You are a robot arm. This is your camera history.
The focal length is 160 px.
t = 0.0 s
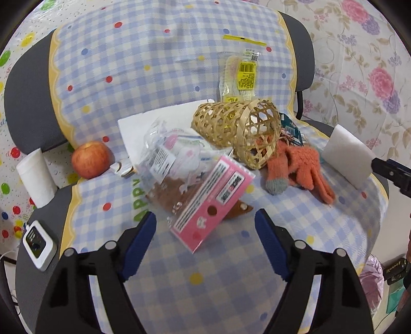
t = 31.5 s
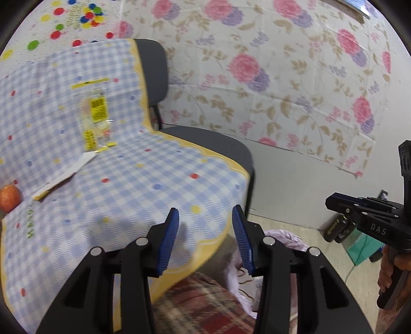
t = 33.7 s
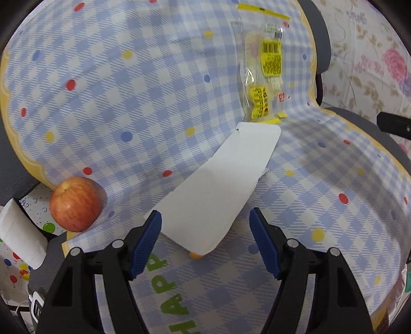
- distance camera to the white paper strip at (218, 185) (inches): 6.7
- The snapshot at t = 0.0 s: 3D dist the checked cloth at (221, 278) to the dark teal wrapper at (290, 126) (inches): 9.3
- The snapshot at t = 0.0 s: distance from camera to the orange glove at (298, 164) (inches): 7.0
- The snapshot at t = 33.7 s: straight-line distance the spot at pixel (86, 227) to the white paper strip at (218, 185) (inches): 7.1
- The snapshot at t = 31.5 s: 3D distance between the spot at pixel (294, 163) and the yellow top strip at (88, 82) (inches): 30.5
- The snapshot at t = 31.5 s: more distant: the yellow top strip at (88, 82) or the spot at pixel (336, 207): yellow top strip at (88, 82)
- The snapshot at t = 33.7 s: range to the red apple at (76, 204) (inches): 5.6
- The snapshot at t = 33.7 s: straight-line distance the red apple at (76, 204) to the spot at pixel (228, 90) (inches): 10.3
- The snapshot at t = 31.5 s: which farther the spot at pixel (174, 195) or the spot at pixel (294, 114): spot at pixel (294, 114)
